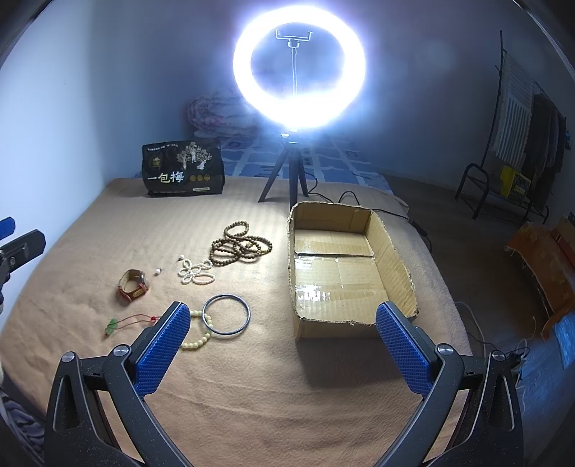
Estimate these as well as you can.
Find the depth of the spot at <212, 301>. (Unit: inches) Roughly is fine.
The spot at <212, 301> sits about 12 in away.
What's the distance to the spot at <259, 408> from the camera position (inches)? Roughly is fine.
About 8 in.
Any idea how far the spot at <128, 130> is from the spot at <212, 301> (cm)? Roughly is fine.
My estimate is 80 cm.
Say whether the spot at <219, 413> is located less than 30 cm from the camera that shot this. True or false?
true
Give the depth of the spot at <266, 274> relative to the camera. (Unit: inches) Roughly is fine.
Looks like 14 in.
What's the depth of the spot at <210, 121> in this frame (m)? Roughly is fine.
That's 1.06 m.
